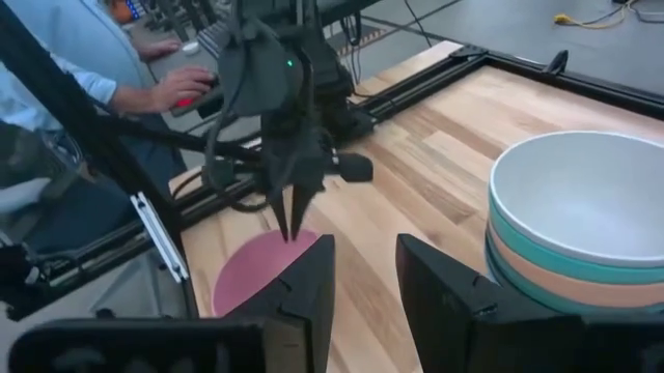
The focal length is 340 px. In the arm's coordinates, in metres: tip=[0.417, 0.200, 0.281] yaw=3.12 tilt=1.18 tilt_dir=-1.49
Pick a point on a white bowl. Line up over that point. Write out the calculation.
White bowl: at (577, 180)
Spot straight below the gripper: below the picture
Offset right in the picture ≈ 0.183 m
Offset up in the picture ≈ 0.167 m
Picture right, in the arm's axes = (cos(yaw), sin(yaw)) = (cos(3.12), sin(3.12)) = (-1.000, 0.022)
Picture up, in the arm's axes = (-sin(yaw), cos(yaw)) = (-0.022, -1.000)
Move = offset right * picture right + offset up * picture up = 0.183 * (-1.000, 0.022) + 0.167 * (-0.022, -1.000) = (-0.187, -0.163) m
Goal = tip + move = (0.417, 0.200) + (-0.187, -0.163) = (0.230, 0.037) m
Length of the move = sqrt((-0.187)^2 + (-0.163)^2) = 0.248 m
Lined up to begin with (within 0.02 m)? 0.248 >= 0.02, so no
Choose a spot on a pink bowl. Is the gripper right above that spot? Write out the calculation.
Pink bowl: at (266, 255)
Spot straight below the gripper: below the picture
Offset right in the picture ≈ -0.166 m
Offset up in the picture ≈ 0.195 m
Picture right, in the arm's axes = (cos(yaw), sin(yaw)) = (cos(3.12), sin(3.12)) = (-1.000, 0.022)
Picture up, in the arm's axes = (-sin(yaw), cos(yaw)) = (-0.022, -1.000)
Move = offset right * picture right + offset up * picture up = -0.166 * (-1.000, 0.022) + 0.195 * (-0.022, -1.000) = (0.162, -0.199) m
Goal = tip + move = (0.417, 0.200) + (0.162, -0.199) = (0.579, 0.001) m
Length of the move = sqrt(0.162^2 + (-0.199)^2) = 0.257 m
Lined up (within 0.02 m)? 0.257 >= 0.02, so no
